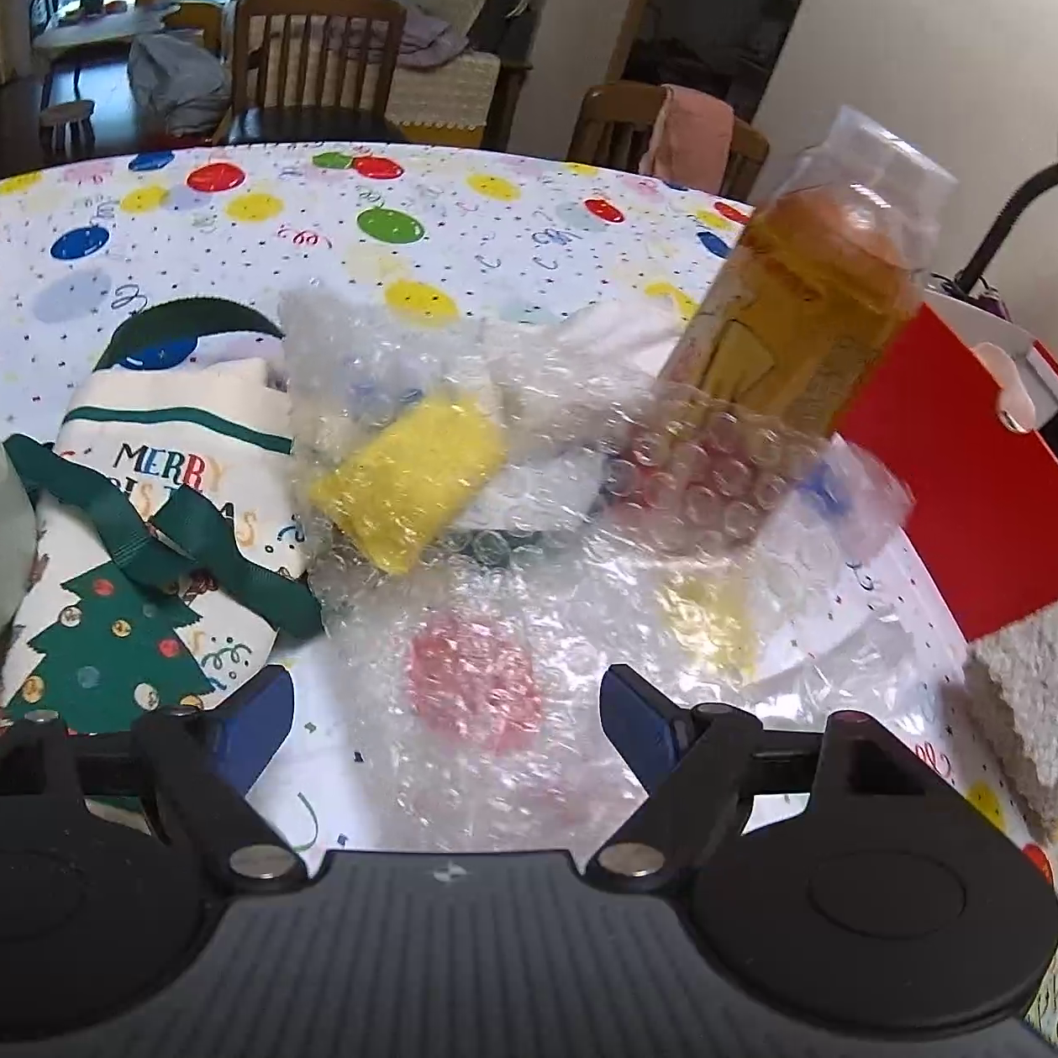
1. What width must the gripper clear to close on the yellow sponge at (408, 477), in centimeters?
About 4.0 cm across.
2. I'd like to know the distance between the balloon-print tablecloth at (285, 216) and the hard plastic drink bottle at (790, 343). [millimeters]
It's about 313 mm.
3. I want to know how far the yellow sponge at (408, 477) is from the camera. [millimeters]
I'd say 208 mm.
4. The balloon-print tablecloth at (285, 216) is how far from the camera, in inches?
Approximately 13.9 in.
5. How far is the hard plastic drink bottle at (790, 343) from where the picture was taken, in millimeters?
Estimated at 162 mm.
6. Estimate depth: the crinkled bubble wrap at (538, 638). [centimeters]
Estimated at 20.8 cm.
